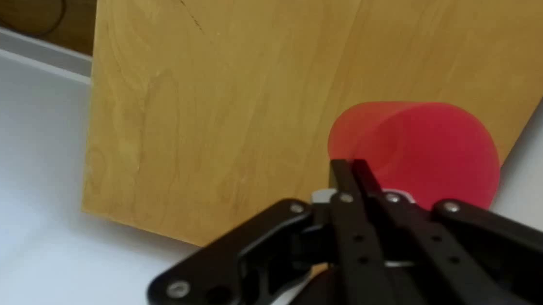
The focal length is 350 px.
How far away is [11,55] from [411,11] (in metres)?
1.136

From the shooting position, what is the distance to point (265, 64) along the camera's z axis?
39.0 cm

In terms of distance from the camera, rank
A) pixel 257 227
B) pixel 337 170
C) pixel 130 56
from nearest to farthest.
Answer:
pixel 257 227
pixel 337 170
pixel 130 56

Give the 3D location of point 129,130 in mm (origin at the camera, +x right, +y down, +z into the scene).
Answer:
(-174, -27, 439)

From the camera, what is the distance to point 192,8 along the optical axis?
37.6 centimetres

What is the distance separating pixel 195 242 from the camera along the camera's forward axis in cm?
49.4

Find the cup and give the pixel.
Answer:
(439, 149)

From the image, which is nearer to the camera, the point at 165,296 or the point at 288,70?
the point at 165,296

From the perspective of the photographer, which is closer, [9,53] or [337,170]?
[337,170]

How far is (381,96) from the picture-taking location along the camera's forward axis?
38.8 centimetres

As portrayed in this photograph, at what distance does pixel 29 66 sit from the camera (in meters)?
1.007

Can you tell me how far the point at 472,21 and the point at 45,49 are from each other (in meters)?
1.233

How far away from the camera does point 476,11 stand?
34.3 cm

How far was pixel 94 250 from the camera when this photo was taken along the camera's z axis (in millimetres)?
504

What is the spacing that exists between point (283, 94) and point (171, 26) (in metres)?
0.141

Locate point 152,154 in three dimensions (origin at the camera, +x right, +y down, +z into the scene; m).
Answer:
(-0.149, 0.003, 0.448)

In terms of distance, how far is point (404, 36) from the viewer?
1.187ft

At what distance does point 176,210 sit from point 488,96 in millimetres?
396
